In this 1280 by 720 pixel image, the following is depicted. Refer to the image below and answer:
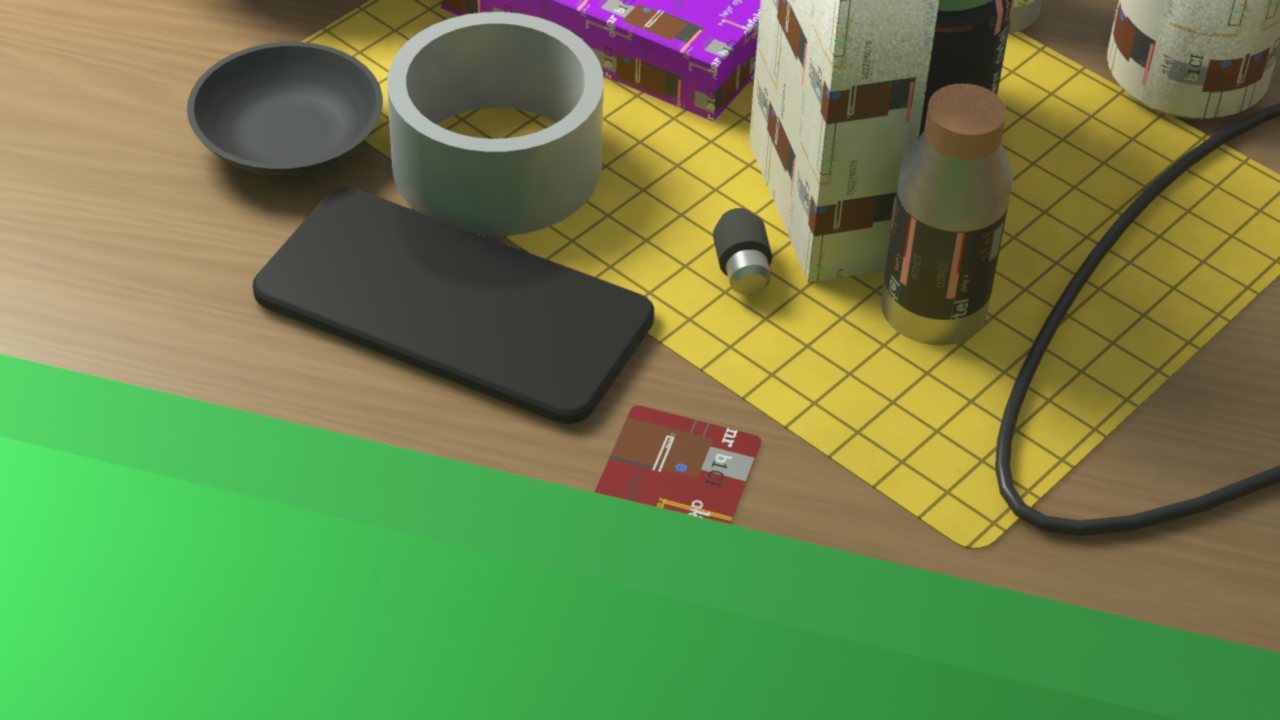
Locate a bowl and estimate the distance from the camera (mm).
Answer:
(285, 107), 1065 mm

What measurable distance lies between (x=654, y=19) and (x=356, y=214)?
0.17 meters

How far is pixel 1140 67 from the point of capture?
1.07 m

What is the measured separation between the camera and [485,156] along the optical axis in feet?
3.23

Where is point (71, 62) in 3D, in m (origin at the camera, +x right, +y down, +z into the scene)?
(-0.259, -0.136, 1.090)

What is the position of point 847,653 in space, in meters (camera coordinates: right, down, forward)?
(0.038, 0.054, 0.436)

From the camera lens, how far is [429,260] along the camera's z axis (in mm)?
995

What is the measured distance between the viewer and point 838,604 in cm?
43.9

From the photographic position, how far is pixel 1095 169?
1.06 metres

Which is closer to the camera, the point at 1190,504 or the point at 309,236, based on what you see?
the point at 1190,504

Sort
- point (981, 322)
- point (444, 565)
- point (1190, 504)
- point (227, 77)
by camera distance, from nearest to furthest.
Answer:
point (444, 565)
point (1190, 504)
point (981, 322)
point (227, 77)

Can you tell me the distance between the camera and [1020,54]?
3.649 ft

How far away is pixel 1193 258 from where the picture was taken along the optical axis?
102.1 centimetres

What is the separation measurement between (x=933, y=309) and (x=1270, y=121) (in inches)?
8.82

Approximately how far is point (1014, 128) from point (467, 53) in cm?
24.7

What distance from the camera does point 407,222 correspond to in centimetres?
101.0

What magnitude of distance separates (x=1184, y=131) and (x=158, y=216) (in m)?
0.46

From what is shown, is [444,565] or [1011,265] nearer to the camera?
[444,565]
